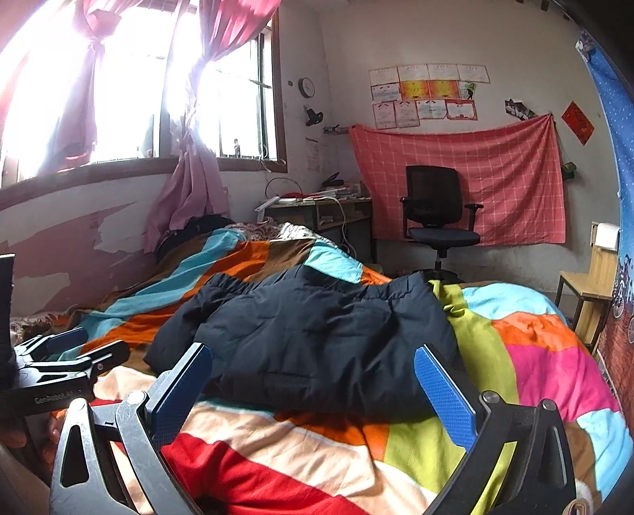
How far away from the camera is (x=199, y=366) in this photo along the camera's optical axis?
0.09 metres

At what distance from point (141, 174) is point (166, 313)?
0.62m

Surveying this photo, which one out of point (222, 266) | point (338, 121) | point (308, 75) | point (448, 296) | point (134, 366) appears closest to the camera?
point (134, 366)

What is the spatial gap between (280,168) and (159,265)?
1.03m

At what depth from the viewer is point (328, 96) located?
184.5cm

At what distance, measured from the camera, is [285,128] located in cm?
145.9

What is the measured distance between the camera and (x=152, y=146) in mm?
793

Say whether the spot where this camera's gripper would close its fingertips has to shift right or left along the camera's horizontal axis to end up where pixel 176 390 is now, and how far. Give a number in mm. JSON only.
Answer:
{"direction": "left", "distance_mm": 53}

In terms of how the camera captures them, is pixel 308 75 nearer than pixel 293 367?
No

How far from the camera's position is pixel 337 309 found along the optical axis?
1.148ft

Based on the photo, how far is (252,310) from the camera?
0.37 m

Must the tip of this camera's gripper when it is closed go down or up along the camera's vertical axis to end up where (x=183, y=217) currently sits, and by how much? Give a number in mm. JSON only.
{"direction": "up", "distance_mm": 274}

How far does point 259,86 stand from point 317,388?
1789 mm

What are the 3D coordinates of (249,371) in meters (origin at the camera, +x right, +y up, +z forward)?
(-0.085, -0.129, 0.299)

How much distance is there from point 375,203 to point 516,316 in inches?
66.35

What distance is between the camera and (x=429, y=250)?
1887 millimetres

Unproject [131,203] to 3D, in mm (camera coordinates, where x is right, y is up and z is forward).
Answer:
(-706, 278, 721)

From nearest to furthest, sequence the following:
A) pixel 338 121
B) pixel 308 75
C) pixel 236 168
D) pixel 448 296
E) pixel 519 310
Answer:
pixel 519 310
pixel 448 296
pixel 236 168
pixel 308 75
pixel 338 121

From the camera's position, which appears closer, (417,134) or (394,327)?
(394,327)

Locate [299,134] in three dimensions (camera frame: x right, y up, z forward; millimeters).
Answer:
(-102, 1048, 1598)

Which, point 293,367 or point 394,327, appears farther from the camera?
point 394,327

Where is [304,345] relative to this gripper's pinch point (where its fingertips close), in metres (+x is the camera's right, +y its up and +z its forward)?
(-0.013, -0.055, 0.178)

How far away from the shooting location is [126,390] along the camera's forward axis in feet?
0.87

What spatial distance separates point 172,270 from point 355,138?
183.5 centimetres

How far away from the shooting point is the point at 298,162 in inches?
64.04

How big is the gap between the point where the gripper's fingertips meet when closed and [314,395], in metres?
0.18

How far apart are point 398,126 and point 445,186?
679 millimetres
